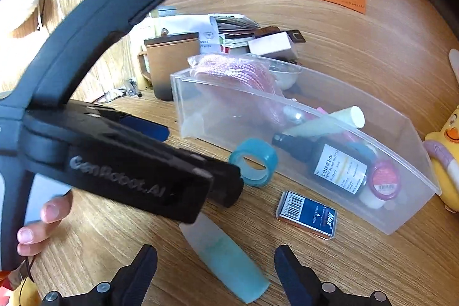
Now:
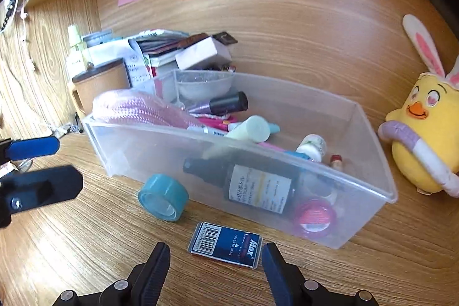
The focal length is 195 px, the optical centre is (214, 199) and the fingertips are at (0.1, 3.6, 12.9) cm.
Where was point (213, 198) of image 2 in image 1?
[294, 172]
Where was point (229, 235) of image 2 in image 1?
[312, 206]
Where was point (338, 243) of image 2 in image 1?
[389, 230]
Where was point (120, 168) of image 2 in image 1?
[196, 131]
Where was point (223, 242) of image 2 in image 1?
[307, 211]
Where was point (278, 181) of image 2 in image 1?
[357, 165]
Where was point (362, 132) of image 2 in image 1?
[413, 143]
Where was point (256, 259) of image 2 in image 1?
[333, 230]
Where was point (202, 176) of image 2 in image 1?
[289, 151]
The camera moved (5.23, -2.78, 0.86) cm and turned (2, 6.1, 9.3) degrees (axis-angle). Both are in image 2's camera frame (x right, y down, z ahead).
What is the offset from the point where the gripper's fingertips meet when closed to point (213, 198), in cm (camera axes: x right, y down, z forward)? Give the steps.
Same point in image 1: (294, 172)
Lens distortion: too large to triangulate
Depth: about 15.6 cm
Right of the camera = (x - centre x) * depth / focal length = (213 - 214) * 15.6 / 195 = -0.1 cm
Down from the camera = (y - centre y) * depth / focal length = (198 - 199) * 15.6 / 195 = -0.1 cm
From the fingertips = (right, down, depth) - fingertips = (-0.1, -0.1, 15.6) - (0.1, 3.6, 12.9) = (-0.2, -3.7, 2.7) cm
If I closed now, would that point be between the fingertips? no
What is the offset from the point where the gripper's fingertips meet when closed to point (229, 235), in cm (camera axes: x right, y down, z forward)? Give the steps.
Same point in image 1: (312, 206)
Lens distortion: too large to triangulate
Depth: about 14.2 cm
Right of the camera = (x - centre x) * depth / focal length = (229 - 214) * 14.2 / 195 = 1.1 cm
Down from the camera = (y - centre y) * depth / focal length = (235 - 199) * 14.2 / 195 = 2.6 cm
From the fingertips = (right, down, depth) - fingertips = (1.1, 2.6, 14.2) - (0.1, 3.6, 12.9) = (1.0, -1.0, 1.3) cm
If I closed now, would that point be between the fingertips? maybe
